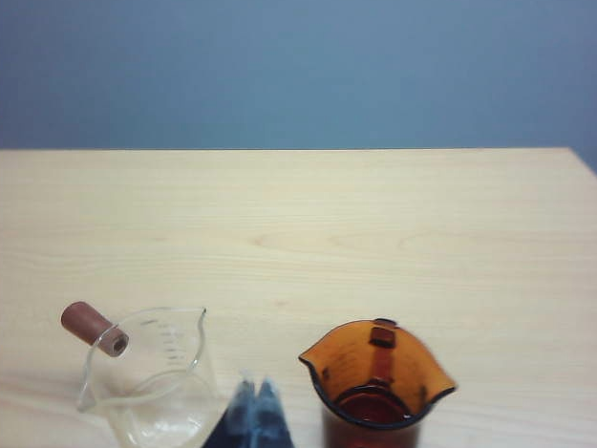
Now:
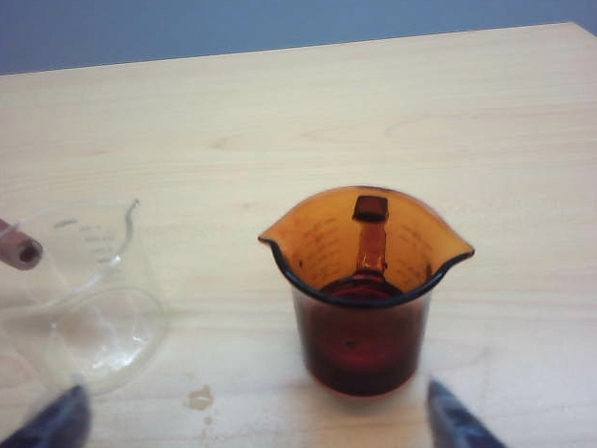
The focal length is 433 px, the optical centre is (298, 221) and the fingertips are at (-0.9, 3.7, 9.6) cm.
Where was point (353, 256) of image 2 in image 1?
[367, 370]
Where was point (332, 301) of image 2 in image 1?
[351, 421]
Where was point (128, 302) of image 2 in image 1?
[187, 388]
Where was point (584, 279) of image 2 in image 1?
[552, 401]
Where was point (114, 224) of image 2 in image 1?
[185, 325]
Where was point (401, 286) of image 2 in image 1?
[403, 398]
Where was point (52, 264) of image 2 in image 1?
[133, 350]
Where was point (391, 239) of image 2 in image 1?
[396, 362]
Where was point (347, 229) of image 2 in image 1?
[363, 351]
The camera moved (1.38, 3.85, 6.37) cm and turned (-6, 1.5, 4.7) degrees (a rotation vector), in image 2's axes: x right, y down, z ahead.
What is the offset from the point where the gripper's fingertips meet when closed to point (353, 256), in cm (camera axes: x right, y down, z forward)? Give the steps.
Same point in image 1: (367, 370)
Lens distortion: small
Corrected for the turn = (367, 370) rotated by (6, -1.5, -4.7) degrees = (363, 315)
Shift in y = 315 - 256 = 59 px
Pixels from centre = 315 - 221 = 94 px
Depth = (focal length × move down - pixels from centre × move ahead) / shift = (433 × 3.85 - 94 × 6.37) / 59 = (1667.05 - 598.78) / 59 = 1068.27 / 59 = 18.1 cm
Right of the camera = (x - centre x) × depth / focal length = (353 - 298) × 18.1 / 433 = 2.3 cm
Down from the camera = (y - centre y) × depth / focal length = (256 - 221) × 18.1 / 433 = 1.5 cm
Offset = (right, down, depth) - fingertips = (2.3, 1.5, 18.1) - (-0.9, 3.7, 9.6) = (3.2, -2.2, 8.5) cm
Between the fingers? no
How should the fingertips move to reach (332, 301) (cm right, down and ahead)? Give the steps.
Same point in image 1: (351, 421)
Lens distortion: small
Corrected for the turn = (351, 421) rotated by (6, -1.5, -4.7) degrees = (351, 364)
Shift in y = 364 - 301 = 63 px
Pixels from centre = 364 - 221 = 143 px
Depth = (focal length × move down - pixels from centre × move ahead) / shift = (433 × 3.85 - 143 × 6.37) / 63 = (1667.05 - 910.91) / 63 = 756.14 / 63 = 12.0 cm
Right of the camera = (x - centre x) × depth / focal length = (332 - 298) × 12.0 / 433 = 0.9 cm
Down from the camera = (y - centre y) × depth / focal length = (301 - 221) × 12.0 / 433 = 2.2 cm
Offset = (right, down, depth) - fingertips = (0.9, 2.2, 12.0) - (-0.9, 3.7, 9.6) = (1.8, -1.5, 2.4) cm
Between the fingers? no
